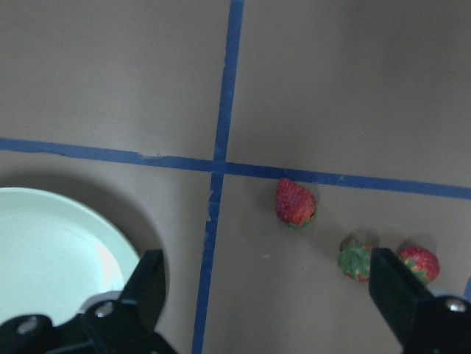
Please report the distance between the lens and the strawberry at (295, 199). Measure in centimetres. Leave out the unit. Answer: 25.7
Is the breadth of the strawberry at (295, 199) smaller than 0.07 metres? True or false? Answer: True.
